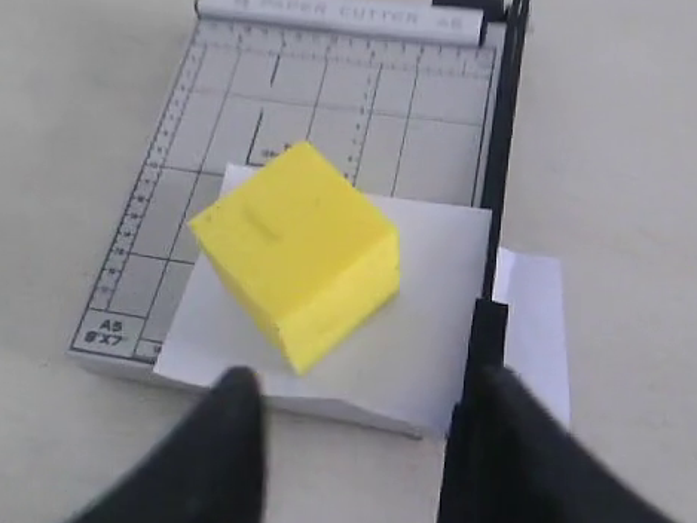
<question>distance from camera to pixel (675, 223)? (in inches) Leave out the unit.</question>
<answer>15.1</answer>
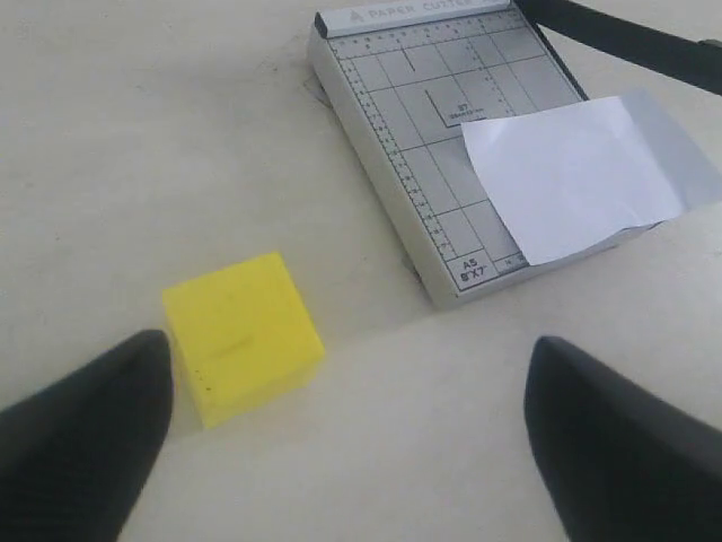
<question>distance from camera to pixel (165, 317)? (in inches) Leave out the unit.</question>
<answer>12.3</answer>
